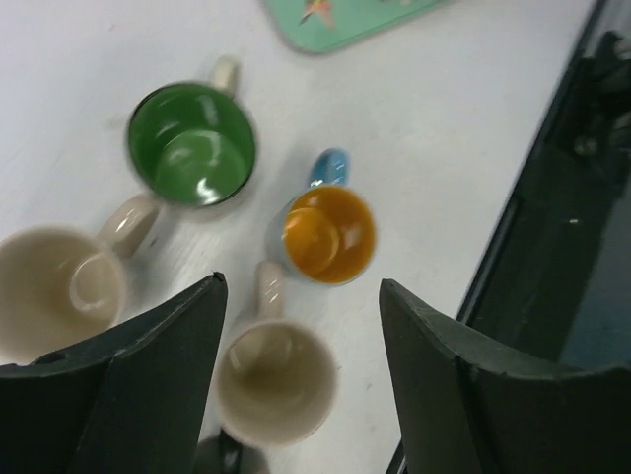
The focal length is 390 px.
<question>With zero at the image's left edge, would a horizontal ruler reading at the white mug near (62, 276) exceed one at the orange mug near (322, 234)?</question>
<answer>no</answer>
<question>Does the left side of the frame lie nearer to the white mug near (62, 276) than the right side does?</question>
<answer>yes</answer>
